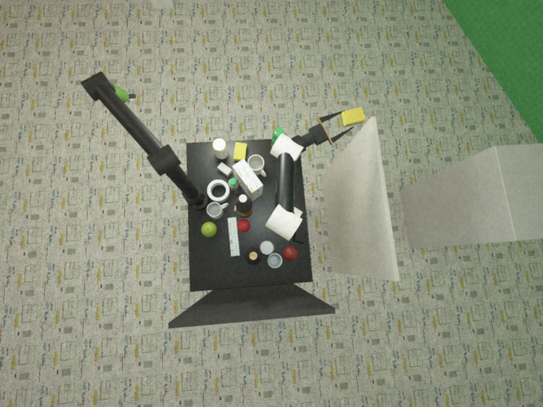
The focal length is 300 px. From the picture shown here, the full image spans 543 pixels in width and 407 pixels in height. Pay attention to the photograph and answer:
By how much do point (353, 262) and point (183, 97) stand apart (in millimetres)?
1903

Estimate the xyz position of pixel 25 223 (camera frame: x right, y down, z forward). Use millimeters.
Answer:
(-1859, 151, 2262)

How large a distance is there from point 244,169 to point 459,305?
2.108 metres

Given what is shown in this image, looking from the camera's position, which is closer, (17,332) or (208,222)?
(208,222)

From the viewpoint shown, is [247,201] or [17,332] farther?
[17,332]

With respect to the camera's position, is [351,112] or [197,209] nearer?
[351,112]

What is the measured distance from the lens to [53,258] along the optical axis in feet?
7.313

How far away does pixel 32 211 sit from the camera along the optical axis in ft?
7.483

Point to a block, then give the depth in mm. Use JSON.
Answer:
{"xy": [225, 169], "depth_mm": 1495}

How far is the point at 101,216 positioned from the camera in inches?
90.76

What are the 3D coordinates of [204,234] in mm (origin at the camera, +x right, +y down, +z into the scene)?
(-316, 146, 1413)

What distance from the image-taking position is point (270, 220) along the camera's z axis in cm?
111.0

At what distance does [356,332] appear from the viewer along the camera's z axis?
226.1cm

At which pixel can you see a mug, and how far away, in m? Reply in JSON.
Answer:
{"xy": [256, 164], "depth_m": 1.544}

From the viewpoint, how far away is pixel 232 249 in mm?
1422

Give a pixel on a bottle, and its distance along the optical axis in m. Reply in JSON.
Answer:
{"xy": [244, 206], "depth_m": 1.275}

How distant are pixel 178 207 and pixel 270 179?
1104mm

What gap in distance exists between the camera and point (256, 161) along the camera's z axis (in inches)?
60.90

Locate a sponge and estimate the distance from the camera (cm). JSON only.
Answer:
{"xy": [239, 151], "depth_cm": 151.7}

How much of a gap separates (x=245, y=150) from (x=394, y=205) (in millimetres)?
1507

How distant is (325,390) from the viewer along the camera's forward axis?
2.173 m
